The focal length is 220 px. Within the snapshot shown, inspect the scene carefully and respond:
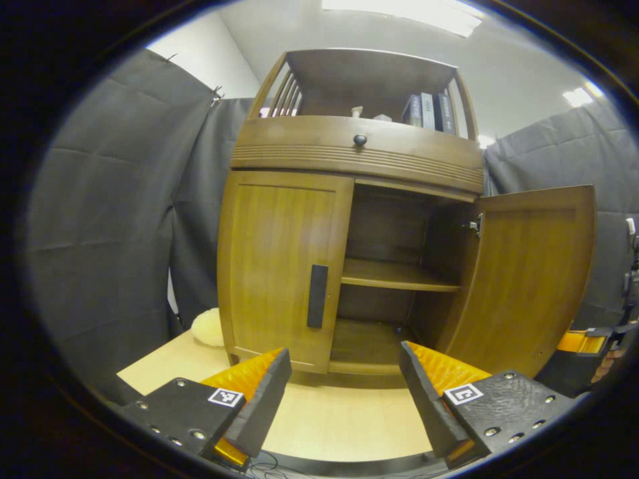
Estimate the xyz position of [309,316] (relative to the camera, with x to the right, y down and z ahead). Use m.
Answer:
(-0.024, 0.179, 0.411)

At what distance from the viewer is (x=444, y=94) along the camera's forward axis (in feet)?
1.556

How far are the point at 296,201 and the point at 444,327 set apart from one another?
0.500 metres

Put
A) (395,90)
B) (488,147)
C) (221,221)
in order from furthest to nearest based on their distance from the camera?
(488,147), (395,90), (221,221)

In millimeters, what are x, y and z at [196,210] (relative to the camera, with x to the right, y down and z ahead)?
(-663, -176, 999)

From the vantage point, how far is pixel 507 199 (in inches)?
10.09

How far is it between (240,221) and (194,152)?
0.972 meters

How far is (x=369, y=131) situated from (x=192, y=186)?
1.014m

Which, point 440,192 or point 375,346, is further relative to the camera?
point 375,346

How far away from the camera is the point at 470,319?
327 mm

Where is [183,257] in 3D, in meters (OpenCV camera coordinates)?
(-0.750, 0.104, 0.993)

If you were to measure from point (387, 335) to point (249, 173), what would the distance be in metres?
0.733

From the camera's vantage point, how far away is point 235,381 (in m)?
0.089

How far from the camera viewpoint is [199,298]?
1.006 m

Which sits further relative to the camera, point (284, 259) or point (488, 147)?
point (488, 147)

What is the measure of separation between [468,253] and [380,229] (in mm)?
428

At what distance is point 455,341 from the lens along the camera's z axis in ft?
1.161

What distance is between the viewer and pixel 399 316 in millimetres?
791

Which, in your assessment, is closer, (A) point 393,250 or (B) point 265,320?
(B) point 265,320

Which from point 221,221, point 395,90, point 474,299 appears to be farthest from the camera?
point 395,90

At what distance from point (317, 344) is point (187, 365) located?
1.500 feet

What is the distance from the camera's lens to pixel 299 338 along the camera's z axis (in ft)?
1.511

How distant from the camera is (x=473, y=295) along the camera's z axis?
1.110 feet
